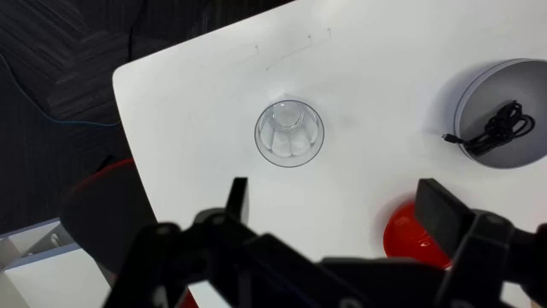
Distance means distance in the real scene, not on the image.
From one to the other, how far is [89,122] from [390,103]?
1.404 meters

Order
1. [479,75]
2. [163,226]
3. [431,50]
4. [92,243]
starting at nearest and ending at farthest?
[163,226]
[479,75]
[431,50]
[92,243]

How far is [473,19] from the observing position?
501 mm

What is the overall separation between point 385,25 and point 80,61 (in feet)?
4.456

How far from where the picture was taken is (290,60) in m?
0.532

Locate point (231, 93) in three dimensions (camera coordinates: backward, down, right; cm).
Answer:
(-55.4, -10.9, -7.7)

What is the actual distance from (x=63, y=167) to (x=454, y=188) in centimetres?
167.9

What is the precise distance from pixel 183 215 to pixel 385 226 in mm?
414

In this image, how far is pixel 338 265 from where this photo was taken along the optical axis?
0.317 ft

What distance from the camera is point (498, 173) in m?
0.592

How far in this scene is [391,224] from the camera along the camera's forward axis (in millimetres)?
606

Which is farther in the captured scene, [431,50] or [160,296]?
[431,50]

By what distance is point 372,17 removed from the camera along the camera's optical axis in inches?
19.88

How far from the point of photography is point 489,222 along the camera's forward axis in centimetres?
11.6

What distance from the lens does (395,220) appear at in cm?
62.1

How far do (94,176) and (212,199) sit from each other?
22.16 inches

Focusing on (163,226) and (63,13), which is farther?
(63,13)

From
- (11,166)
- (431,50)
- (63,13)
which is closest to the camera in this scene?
(431,50)

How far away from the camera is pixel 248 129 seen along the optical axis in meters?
0.576

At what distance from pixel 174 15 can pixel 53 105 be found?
71.0 centimetres

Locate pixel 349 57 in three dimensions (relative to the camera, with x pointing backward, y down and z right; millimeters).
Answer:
(-527, -164, 125)

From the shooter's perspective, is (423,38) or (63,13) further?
(63,13)

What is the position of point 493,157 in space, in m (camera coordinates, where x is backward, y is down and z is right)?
(-0.521, 0.004, 0.363)
